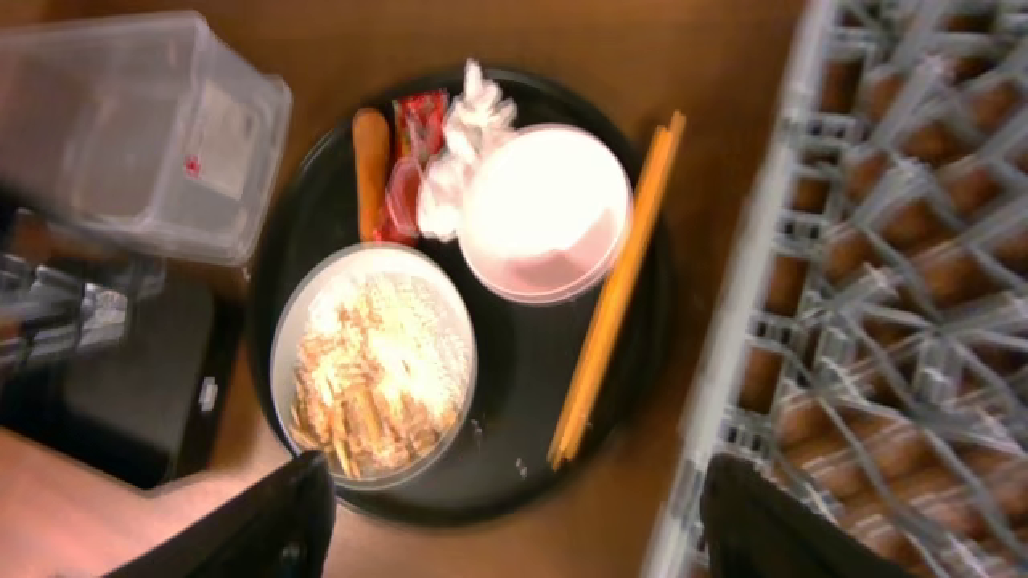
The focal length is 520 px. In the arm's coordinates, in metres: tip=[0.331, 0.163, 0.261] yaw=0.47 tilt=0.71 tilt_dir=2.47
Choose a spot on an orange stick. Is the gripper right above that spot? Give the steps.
Orange stick: at (371, 167)
Spot straight below the gripper: (652, 420)
Error right in the picture ≈ -0.214 m
Error up in the picture ≈ 0.202 m
Picture right, in the arm's axes = (cos(yaw), sin(yaw)) = (cos(0.47), sin(0.47)) = (0.892, 0.453)
Picture up, in the arm's axes = (-sin(yaw), cos(yaw)) = (-0.453, 0.892)
Move = error right × picture right + error up × picture up = -0.214 × (0.892, 0.453) + 0.202 × (-0.453, 0.892) = (-0.282, 0.083) m
New position = tip + move = (0.331, 0.163) + (-0.282, 0.083) = (0.049, 0.246) m
Distance to move = √((-0.282)² + 0.083²) = 0.294 m
Lined up (within 0.02 m)? 0.294 ≥ 0.02, so no
